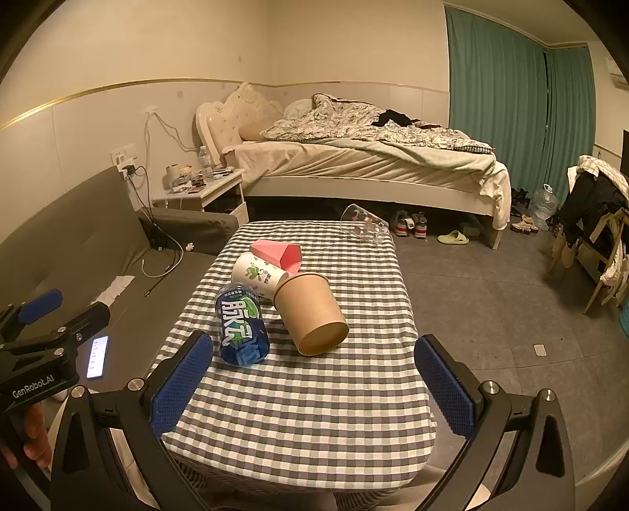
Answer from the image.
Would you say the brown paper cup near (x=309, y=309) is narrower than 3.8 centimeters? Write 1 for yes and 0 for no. 0
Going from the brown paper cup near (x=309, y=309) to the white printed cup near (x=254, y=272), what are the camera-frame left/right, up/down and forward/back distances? 9 centimeters left; 4 centimeters up; 9 centimeters forward
